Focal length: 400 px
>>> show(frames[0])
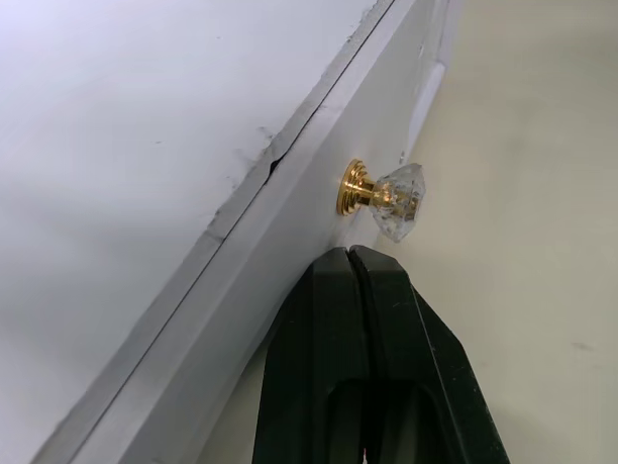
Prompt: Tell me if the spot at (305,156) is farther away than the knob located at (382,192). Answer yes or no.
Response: No.

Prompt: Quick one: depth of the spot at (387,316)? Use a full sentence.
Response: The photo places the spot at (387,316) at a depth of 6.9 cm.

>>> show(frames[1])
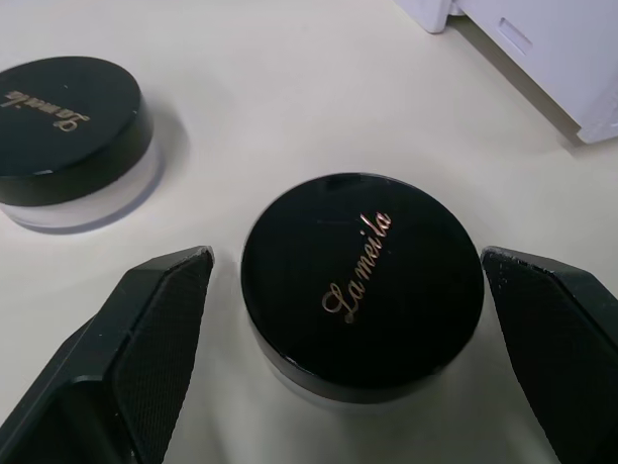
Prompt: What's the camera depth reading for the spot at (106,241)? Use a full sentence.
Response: The spot at (106,241) appears at a camera distance of 12.1 cm.

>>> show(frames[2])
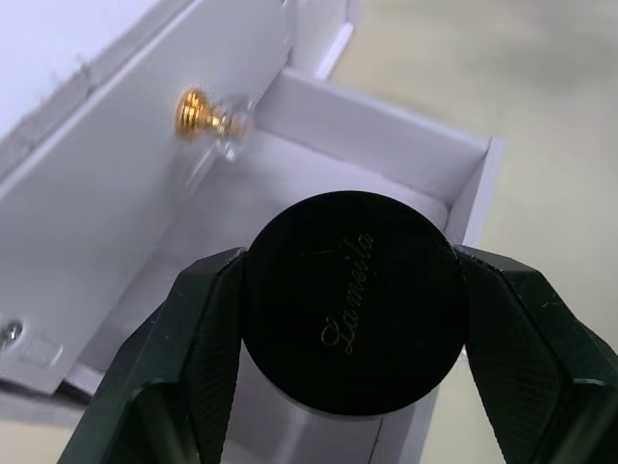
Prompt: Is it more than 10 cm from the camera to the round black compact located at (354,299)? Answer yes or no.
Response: No.

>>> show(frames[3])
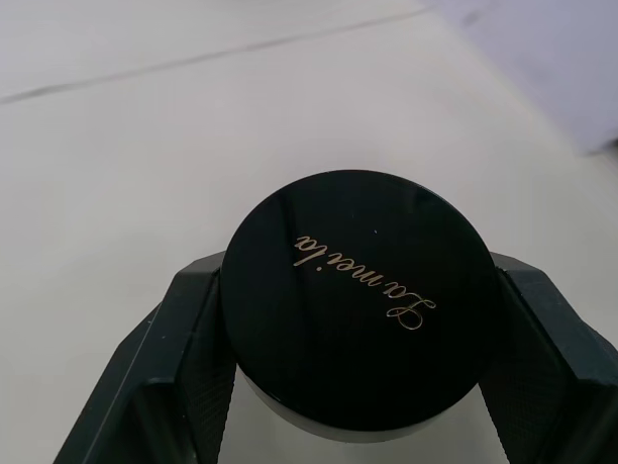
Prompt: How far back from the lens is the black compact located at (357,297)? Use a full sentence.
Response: The black compact located at (357,297) has a depth from the camera of 7.0 cm.

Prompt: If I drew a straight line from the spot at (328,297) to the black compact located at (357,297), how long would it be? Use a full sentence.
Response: Between the spot at (328,297) and the black compact located at (357,297), the distance is 0.5 cm.

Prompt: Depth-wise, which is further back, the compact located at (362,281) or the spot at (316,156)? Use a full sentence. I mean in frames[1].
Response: Between the compact located at (362,281) and the spot at (316,156), the object deeper in the scene is the spot at (316,156).

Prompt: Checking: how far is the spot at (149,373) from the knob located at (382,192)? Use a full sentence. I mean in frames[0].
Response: distance from the spot at (149,373) to the knob located at (382,192) is roughly 5.9 cm

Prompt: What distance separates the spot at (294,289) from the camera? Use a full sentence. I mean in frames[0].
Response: Looking through the camera, the spot at (294,289) is about 8.2 cm away.

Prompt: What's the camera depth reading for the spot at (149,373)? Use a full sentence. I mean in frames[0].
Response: The camera is separated from the spot at (149,373) by 5.8 cm.

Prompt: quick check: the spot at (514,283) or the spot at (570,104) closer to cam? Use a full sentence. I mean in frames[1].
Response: Of the spot at (514,283) and the spot at (570,104), nearest the camera position is the spot at (514,283).

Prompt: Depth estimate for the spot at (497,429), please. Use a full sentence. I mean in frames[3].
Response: The camera sees the spot at (497,429) at a depth of 7.5 cm.

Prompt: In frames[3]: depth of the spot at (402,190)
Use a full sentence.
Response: From the lens, the spot at (402,190) is about 8.0 cm away.

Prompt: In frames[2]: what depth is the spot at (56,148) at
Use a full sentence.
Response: The depth of the spot at (56,148) is 7.3 cm.

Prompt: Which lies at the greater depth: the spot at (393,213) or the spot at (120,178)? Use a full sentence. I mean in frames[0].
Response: Depth comparison of the spot at (393,213) and the spot at (120,178): the farther is the spot at (393,213).

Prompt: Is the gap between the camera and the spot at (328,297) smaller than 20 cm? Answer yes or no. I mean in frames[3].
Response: Yes.

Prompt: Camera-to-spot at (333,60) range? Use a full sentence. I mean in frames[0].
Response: The spot at (333,60) appears at a camera distance of 7.9 cm.

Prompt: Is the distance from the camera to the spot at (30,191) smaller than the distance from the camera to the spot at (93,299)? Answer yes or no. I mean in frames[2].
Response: Yes.

